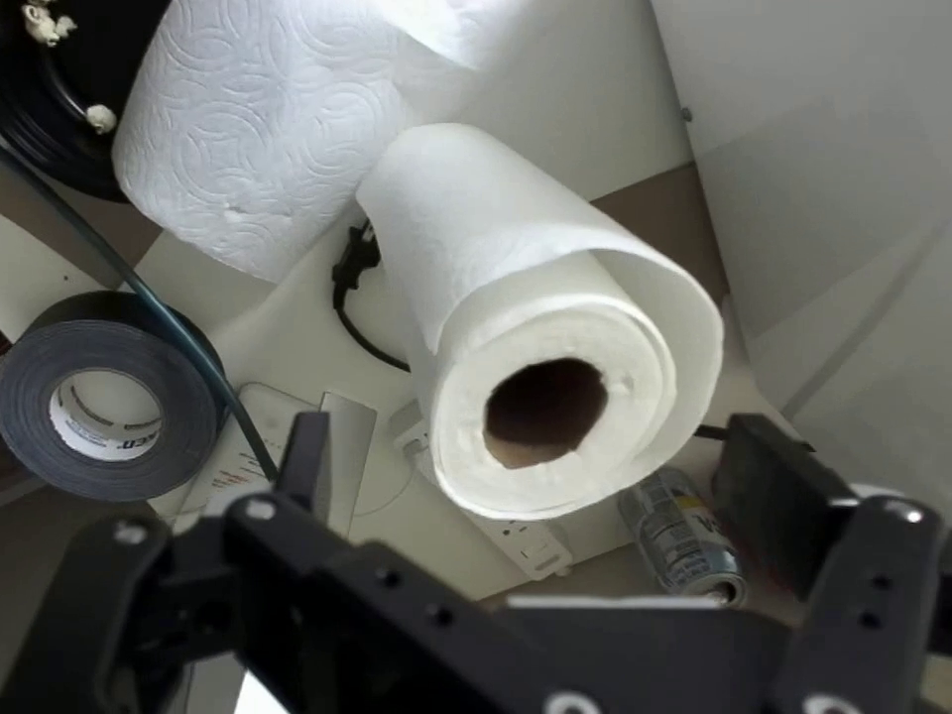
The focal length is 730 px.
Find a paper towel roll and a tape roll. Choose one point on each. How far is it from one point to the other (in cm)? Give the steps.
Paper towel roll: at (563, 343), depth ≈ 23.4 cm
Tape roll: at (109, 408), depth ≈ 54.9 cm
Offset in the image plane ≈ 26.9 cm
Depth offset = 54.9 − 23.4 = 31.5 cm
Total distance = √(offset in the image plane² + depth offset²) = √(26.9² + 31.5²) = 41.4 cm
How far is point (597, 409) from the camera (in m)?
0.249
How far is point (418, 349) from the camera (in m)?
0.259
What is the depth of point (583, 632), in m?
0.091
